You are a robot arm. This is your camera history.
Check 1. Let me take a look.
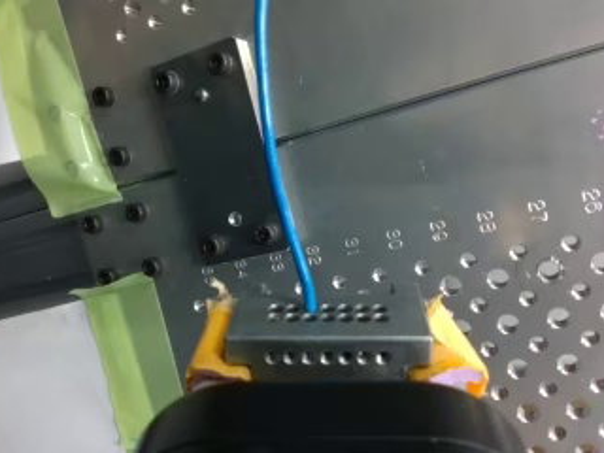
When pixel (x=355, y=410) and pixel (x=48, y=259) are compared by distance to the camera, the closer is pixel (x=355, y=410).
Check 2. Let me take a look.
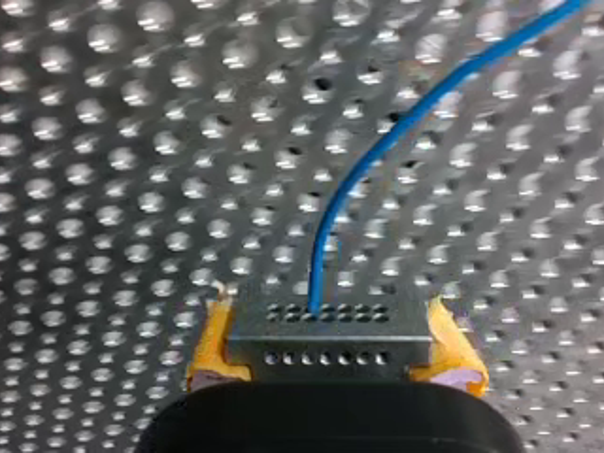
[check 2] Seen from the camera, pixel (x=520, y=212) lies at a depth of 21.4 cm.
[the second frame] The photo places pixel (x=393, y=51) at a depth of 18.6 cm.
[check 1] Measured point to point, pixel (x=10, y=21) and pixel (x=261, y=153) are 16.1 cm apart.
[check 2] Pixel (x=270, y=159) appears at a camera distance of 21.2 cm.
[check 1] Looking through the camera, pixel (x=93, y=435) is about 34.1 cm away.
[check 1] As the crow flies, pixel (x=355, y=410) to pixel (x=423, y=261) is 17.6 cm.
